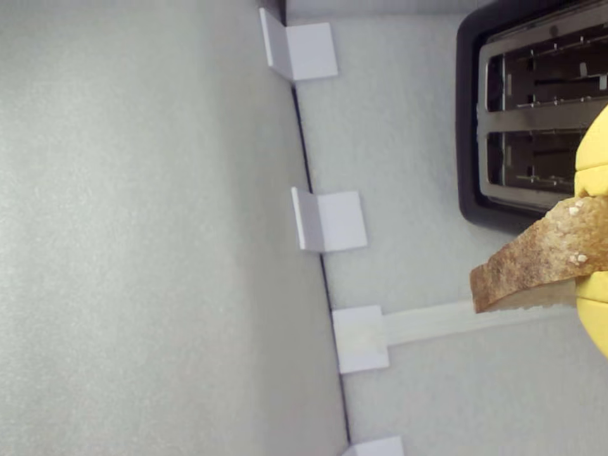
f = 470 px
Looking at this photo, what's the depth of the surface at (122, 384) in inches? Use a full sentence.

The scene depth at the surface at (122, 384) is 13 inches.

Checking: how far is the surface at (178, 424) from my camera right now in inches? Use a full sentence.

The z-distance from the camera to the surface at (178, 424) is 14 inches.

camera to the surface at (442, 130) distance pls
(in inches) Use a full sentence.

In camera coordinates, the surface at (442, 130) has a depth of 25 inches.

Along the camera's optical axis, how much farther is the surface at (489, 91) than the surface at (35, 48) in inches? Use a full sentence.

The distance from the camera to the surface at (489, 91) exceeds that to the surface at (35, 48) by 5 inches.

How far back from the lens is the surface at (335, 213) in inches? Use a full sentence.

Measured from the camera, the surface at (335, 213) is 23 inches away.

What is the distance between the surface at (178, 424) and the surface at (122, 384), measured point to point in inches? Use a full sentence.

The straight-line distance between the surface at (178, 424) and the surface at (122, 384) is 2 inches.

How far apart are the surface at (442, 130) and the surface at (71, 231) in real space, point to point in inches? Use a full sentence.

Taking depth into account, the surface at (442, 130) and the surface at (71, 231) are 19 inches apart.

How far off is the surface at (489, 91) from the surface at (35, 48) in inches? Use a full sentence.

Measured in 3D, the distance from the surface at (35, 48) to the surface at (489, 91) is 16 inches.

